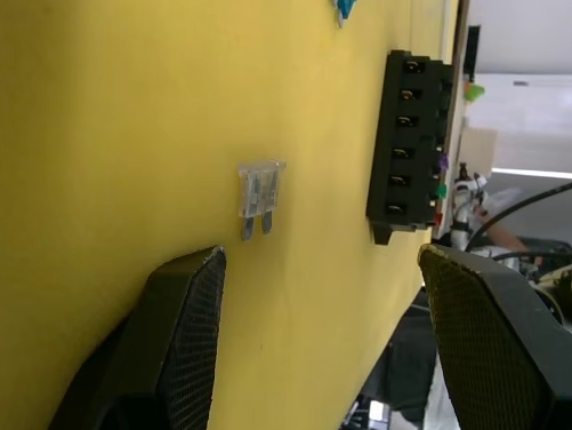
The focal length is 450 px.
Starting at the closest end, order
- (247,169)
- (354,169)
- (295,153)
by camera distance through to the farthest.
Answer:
(247,169) < (295,153) < (354,169)

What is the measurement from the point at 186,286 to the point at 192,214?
2.1cm

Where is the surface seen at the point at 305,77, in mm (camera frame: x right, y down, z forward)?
(6, -42, 137)

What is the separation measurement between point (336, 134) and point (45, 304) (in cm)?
13.2

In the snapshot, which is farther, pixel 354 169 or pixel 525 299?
pixel 354 169

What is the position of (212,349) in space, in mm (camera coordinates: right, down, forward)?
(-14, 25, 84)

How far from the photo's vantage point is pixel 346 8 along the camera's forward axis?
0.160m

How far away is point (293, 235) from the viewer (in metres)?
0.142

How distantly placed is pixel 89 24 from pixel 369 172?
7.47 inches

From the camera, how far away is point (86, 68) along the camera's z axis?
0.061 meters

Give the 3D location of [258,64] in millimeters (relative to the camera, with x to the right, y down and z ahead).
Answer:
(-7, -36, 107)

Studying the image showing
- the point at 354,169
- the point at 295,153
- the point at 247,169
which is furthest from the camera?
the point at 354,169

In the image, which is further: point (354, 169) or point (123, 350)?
point (354, 169)

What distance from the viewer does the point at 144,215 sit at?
7.5cm

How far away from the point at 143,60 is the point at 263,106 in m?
0.044

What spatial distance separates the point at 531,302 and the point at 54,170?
0.228 feet

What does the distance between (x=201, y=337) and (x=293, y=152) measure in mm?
72

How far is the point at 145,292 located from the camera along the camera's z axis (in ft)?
0.235

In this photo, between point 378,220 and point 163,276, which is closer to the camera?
point 163,276

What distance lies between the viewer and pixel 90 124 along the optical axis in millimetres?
62

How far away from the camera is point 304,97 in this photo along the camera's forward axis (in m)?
0.137

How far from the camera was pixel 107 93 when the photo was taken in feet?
0.212

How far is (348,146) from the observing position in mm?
192
